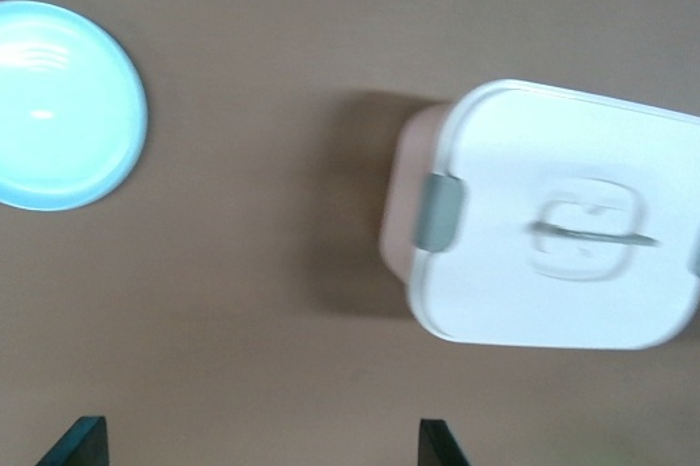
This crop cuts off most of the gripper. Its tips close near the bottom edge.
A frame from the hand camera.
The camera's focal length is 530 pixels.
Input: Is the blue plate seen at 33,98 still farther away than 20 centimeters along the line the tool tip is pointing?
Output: Yes.
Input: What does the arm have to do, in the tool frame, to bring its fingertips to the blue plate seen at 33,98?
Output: Left: 9.2 inches; up: 6.8 inches; forward: 13.2 inches.
